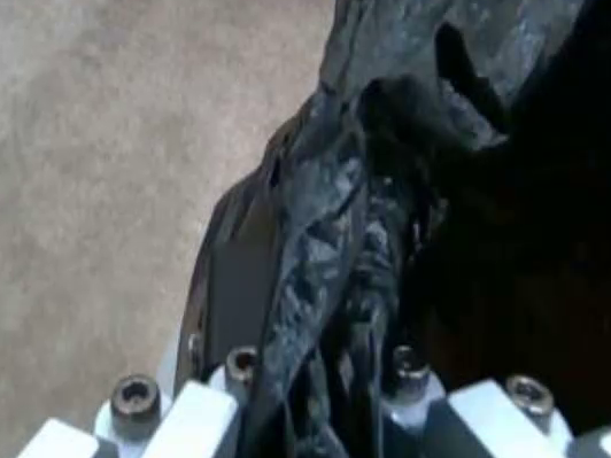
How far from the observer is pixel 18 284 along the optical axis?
47.3 cm

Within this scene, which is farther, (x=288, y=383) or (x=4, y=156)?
(x=4, y=156)

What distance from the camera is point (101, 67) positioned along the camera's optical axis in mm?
659

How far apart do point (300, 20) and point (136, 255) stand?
0.45 metres

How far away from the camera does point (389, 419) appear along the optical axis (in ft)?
0.32

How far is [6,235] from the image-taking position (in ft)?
1.62

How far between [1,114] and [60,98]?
6.7 cm

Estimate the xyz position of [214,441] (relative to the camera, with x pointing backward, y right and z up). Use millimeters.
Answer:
(-82, -14, -24)

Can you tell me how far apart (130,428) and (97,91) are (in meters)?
0.60

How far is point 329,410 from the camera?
0.09 metres

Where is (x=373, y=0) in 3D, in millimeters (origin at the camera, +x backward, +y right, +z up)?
(-114, 13, 34)

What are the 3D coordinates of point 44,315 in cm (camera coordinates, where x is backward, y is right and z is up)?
(-46.8, -22.8, -5.7)

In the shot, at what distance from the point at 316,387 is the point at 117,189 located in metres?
0.52

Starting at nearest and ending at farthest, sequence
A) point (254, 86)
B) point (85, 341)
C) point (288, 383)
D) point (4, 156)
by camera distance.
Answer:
point (288, 383) < point (85, 341) < point (4, 156) < point (254, 86)

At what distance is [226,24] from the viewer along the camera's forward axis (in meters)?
0.80

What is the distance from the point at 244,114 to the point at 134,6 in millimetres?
196

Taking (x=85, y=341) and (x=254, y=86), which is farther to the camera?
(x=254, y=86)

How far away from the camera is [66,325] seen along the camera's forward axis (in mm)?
471

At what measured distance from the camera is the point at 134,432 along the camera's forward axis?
0.09 meters

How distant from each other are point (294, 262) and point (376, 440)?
0.03 m

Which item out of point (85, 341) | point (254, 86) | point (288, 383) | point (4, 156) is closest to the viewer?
point (288, 383)

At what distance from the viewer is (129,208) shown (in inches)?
22.23
